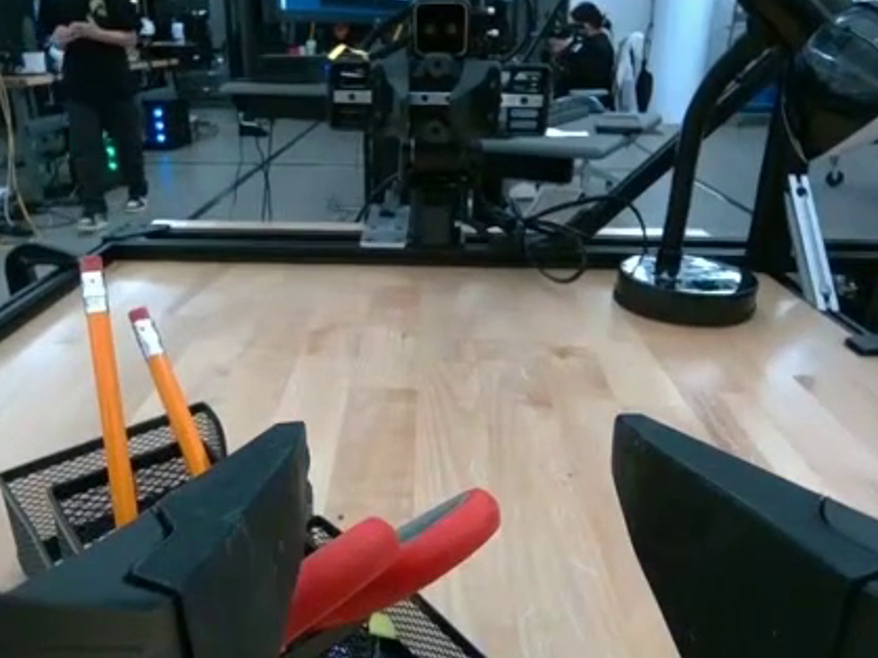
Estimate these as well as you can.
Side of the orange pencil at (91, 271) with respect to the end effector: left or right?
Left.
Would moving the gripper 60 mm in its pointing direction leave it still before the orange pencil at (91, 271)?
Yes.
